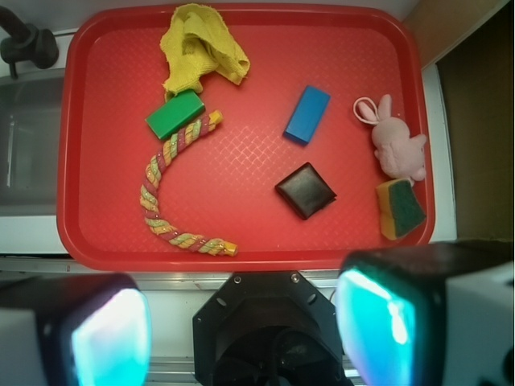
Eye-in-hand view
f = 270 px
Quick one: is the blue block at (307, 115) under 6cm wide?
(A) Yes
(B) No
A
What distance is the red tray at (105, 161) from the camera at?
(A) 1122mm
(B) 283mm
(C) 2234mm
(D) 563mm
B
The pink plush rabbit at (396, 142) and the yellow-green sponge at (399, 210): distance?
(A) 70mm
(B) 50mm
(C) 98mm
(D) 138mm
A
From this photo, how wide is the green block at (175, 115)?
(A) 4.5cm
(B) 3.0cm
B
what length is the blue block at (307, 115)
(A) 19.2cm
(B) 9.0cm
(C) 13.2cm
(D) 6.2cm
D
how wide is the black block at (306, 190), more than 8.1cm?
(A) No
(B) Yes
A
